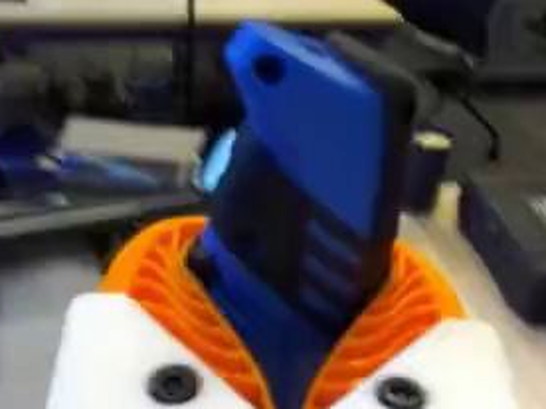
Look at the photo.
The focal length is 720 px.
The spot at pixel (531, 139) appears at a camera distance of 3.4 metres.
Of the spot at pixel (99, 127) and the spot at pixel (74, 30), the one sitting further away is the spot at pixel (74, 30).
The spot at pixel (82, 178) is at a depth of 1.1 metres.
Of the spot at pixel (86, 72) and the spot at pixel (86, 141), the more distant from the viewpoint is the spot at pixel (86, 72).
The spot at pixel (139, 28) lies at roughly 2.0 metres from the camera.
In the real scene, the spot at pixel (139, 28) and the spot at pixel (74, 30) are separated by 0.2 metres, point to point.
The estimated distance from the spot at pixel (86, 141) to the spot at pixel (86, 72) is 1.8 metres.
